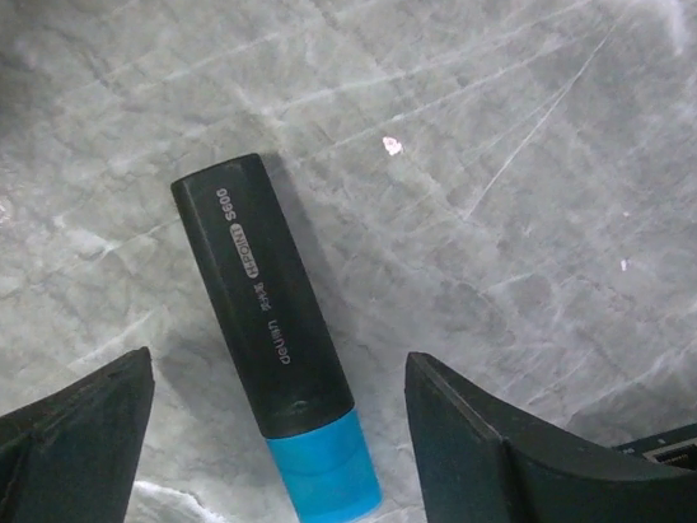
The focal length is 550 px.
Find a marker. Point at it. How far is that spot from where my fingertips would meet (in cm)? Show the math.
Where the fingertips would meet: pixel (278, 365), depth ≈ 14.9 cm
Marker: pixel (265, 312), depth ≈ 14.1 cm
Ahead = object depth - fingertip depth = 14.1 - 14.9 = -0.8 cm
Right of the fingertips ≈ -0.3 cm
Down from the fingertips ≈ -1.5 cm
Total distance = sqrt(ahead^2 + right^2 + down^2) = sqrt((-0.8)^2 + (-0.3)^2 + (-1.5)^2) = 1.7 cm
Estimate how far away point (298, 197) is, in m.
0.148
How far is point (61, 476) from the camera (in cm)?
9.3
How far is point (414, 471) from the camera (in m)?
0.173
